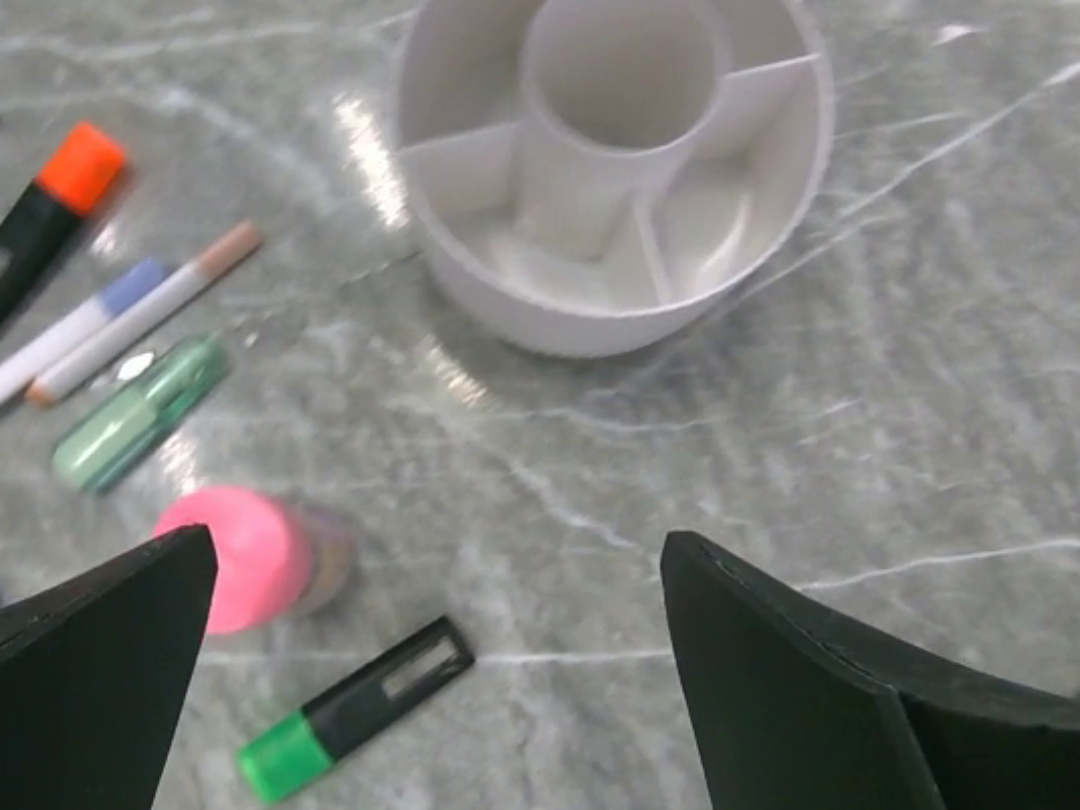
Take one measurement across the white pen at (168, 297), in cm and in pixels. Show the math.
Physical size ≈ 12.3 cm
Endpoints: (31, 401), (257, 230)
Size in pixels = √((257 - 31)² + (401 - 230)²) = 283 px
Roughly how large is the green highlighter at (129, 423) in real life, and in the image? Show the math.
Physical size ≈ 8.8 cm
Endpoints: (63, 482), (219, 345)
Size in pixels = √((219 - 63)² + (482 - 345)²) = 208 px
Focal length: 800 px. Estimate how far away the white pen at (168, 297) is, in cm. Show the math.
Depth = focal length · physical size / size in pixels = 800 · 12.3 / 283 = 34.8 cm
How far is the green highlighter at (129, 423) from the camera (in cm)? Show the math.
Depth = focal length · physical size / size in pixels = 800 · 8.8 / 208 = 33.8 cm
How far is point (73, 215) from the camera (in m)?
0.351
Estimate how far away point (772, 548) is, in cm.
34.6
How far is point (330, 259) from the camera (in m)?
0.360
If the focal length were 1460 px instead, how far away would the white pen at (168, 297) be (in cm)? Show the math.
Depth = focal length · physical size / size in pixels = 1460 · 12.3 / 283 = 63.5 cm
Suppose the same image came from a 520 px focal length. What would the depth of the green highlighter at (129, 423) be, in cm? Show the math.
Depth = focal length · physical size / size in pixels = 520 · 8.8 / 208 = 22.0 cm
